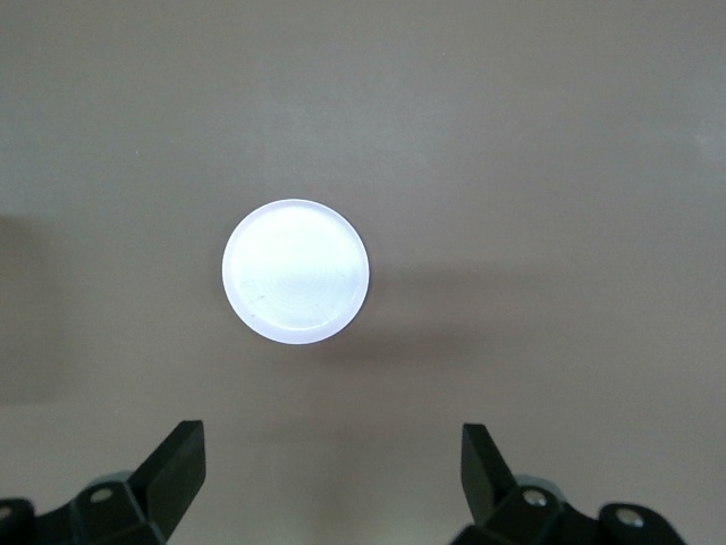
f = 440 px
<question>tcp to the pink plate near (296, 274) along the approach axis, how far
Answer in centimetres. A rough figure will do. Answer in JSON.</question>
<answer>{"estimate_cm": 40}</answer>
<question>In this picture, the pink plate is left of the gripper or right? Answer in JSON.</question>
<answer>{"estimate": "left"}</answer>
